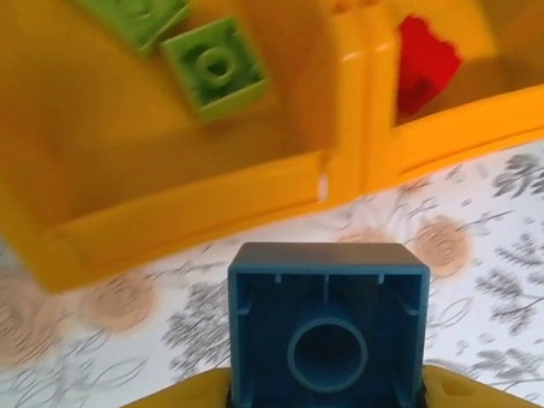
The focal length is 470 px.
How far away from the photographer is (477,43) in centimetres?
23.8

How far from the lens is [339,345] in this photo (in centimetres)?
8.6

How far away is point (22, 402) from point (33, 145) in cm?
9.9

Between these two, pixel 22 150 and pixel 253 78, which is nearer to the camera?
pixel 22 150

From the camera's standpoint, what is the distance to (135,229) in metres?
0.16

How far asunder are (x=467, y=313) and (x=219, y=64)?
0.529 ft

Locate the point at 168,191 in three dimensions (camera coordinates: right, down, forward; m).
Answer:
(-0.035, -0.004, 0.163)

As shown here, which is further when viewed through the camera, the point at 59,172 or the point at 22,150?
the point at 59,172

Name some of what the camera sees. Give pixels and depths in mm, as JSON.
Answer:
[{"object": "blue brick", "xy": [328, 341], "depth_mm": 87}]

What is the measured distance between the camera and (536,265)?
225 millimetres

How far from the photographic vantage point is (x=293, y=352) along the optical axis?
0.254ft

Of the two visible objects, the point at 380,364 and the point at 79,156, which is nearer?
the point at 380,364

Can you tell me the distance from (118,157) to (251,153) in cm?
5.6

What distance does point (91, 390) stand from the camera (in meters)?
0.19

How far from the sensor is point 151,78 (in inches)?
8.33

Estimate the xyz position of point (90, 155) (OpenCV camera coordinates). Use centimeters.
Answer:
(-7.5, -2.0, 20.3)

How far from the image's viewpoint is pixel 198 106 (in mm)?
195

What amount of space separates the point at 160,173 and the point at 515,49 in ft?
0.59
